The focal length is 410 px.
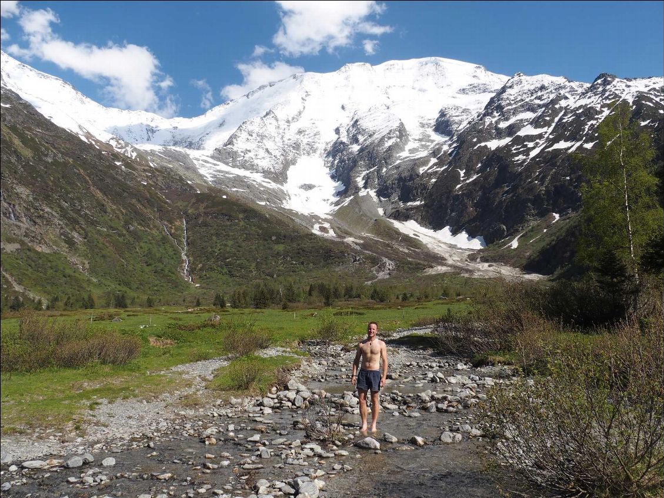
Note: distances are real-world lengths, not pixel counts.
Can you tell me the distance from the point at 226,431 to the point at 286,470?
4.69 metres

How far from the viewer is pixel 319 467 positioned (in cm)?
1117

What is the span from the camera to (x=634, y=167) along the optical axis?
26146mm

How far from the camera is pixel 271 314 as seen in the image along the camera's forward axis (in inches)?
2835

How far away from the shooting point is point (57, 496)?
985 centimetres

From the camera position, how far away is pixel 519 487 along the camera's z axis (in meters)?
8.58

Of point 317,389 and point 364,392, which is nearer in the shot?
point 364,392

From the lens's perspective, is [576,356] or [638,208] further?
[638,208]

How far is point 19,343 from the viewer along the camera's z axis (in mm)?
20570

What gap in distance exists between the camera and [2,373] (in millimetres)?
17866

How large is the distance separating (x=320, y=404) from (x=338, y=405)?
82 cm

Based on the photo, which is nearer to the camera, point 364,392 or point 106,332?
point 364,392

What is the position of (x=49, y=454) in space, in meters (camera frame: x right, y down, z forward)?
(-8.51, 6.19, 12.42)

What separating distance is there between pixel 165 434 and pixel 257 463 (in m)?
4.83

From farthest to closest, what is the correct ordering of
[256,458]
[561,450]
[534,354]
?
[534,354], [256,458], [561,450]

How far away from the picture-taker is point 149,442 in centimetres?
1364

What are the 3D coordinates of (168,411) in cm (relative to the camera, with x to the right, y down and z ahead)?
(-694, 690, 1750)

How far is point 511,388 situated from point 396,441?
5.35 m

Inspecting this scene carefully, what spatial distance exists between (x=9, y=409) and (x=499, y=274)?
99.3ft

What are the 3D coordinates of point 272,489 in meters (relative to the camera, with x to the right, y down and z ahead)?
(-1.43, 5.77, 9.88)

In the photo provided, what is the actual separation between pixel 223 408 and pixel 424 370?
13.9 meters

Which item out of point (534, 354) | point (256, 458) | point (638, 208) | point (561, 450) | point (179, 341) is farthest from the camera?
point (179, 341)

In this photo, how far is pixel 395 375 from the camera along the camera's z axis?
2495cm
